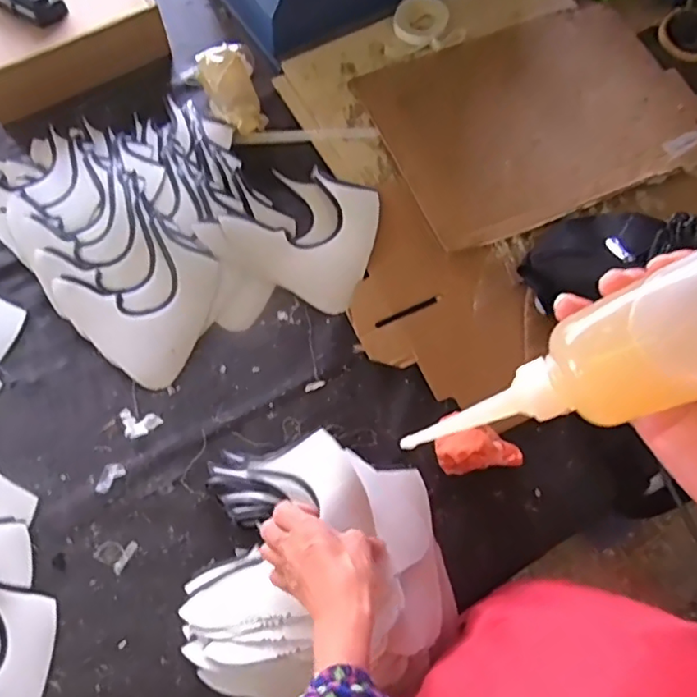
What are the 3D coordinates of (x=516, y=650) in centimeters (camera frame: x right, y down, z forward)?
(11.4, 20.5, 38.8)

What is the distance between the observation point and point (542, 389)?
0.276 m

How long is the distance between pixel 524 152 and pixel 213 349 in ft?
1.572

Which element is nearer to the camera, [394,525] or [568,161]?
[394,525]

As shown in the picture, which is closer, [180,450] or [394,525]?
[394,525]

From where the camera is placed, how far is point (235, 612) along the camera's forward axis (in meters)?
0.539

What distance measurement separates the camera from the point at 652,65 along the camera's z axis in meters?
0.862

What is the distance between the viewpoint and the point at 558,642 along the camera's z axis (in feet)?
1.204

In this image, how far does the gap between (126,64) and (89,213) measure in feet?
0.888

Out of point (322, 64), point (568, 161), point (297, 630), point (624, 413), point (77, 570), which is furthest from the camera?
point (322, 64)

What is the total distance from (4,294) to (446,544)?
2.011ft

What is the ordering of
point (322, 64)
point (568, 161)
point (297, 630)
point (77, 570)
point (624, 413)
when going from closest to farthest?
point (624, 413), point (297, 630), point (77, 570), point (568, 161), point (322, 64)

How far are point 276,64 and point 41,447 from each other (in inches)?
24.76

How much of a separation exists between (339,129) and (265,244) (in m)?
0.214

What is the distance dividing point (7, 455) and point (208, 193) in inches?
15.48

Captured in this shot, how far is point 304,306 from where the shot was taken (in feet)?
2.308

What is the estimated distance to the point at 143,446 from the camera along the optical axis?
25.20 inches

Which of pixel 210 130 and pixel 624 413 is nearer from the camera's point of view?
pixel 624 413

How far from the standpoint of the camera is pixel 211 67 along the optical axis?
2.578 ft

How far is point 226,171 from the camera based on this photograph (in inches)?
29.59

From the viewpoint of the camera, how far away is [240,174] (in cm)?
75.5

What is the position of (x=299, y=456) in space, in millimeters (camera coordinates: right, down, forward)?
(-49, 108, 569)

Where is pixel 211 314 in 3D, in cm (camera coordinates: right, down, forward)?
(-16.8, -4.2, 69.4)
